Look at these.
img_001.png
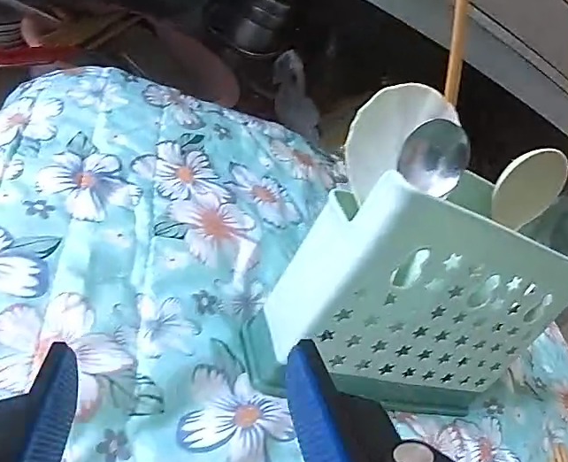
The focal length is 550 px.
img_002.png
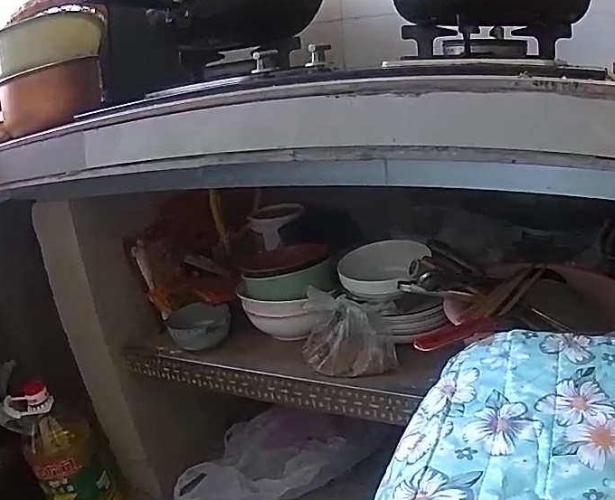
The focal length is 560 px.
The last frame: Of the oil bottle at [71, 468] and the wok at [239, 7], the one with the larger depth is the oil bottle.
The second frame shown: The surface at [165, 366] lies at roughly 949 mm from the camera.
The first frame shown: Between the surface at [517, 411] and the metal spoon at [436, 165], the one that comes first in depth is the metal spoon at [436, 165].
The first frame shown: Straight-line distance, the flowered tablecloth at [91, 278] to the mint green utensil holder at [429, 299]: 181 mm.
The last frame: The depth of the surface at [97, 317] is 951 mm.
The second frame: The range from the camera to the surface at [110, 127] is 706 mm.
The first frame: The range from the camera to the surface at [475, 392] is 370 mm.
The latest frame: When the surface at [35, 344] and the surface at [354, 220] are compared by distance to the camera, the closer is the surface at [354, 220].
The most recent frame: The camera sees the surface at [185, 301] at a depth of 1007 mm.
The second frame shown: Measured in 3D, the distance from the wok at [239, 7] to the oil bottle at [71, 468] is 863 mm.
